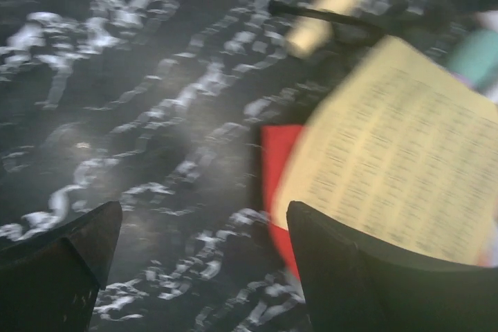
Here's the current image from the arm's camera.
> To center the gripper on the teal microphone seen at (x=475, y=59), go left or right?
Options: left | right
right
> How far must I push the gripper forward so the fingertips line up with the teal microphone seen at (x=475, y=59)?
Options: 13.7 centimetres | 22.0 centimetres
22.0 centimetres
